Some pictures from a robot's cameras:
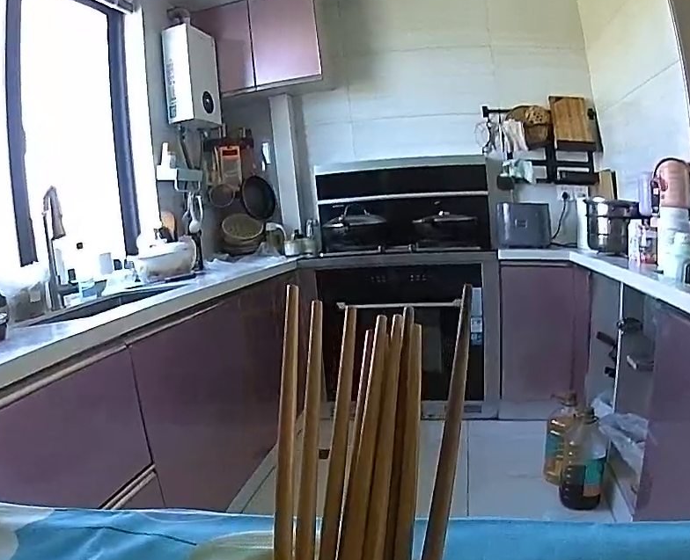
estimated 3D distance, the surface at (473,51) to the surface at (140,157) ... 178 centimeters
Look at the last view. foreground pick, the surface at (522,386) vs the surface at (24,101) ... The surface at (24,101)
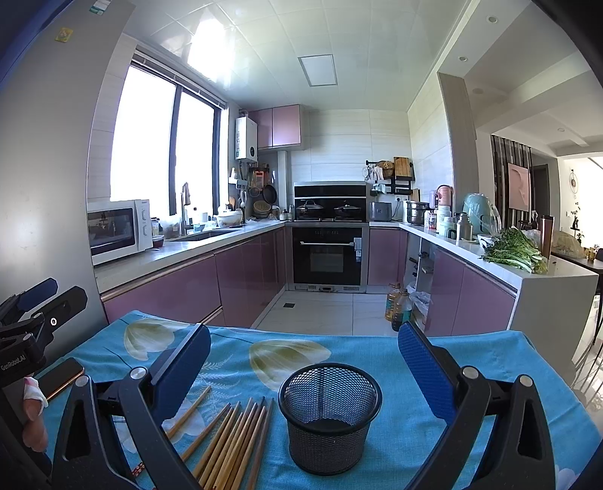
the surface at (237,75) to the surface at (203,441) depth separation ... 140 centimeters
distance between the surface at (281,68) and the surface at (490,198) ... 307 centimeters
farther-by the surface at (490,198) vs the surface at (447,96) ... 111 centimeters
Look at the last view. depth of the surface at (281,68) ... 154 centimeters
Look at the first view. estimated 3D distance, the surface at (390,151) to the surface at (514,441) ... 162 centimeters
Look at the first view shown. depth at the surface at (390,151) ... 288 centimeters
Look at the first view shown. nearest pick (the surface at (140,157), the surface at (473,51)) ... The surface at (140,157)
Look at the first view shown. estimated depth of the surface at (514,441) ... 214 centimeters
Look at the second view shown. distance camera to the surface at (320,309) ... 217 centimeters
